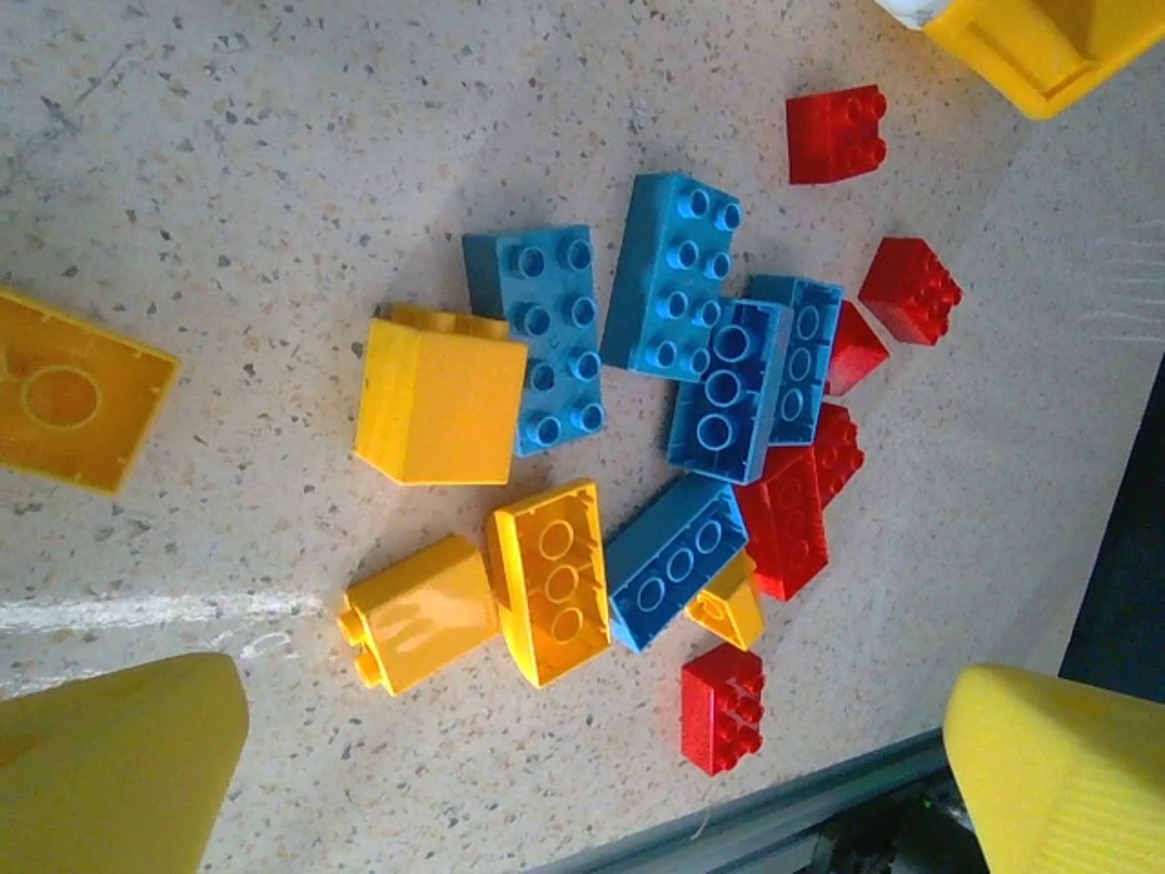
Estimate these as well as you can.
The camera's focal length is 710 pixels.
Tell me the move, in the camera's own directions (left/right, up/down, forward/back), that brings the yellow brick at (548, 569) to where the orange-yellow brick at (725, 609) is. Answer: right 65 mm, down 24 mm, forward 45 mm
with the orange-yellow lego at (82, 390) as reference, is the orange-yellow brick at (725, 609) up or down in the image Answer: down
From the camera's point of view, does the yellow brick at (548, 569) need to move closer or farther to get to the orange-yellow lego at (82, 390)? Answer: closer
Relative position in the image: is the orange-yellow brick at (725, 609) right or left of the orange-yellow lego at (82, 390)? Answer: right
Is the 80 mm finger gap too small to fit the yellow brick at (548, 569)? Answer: no
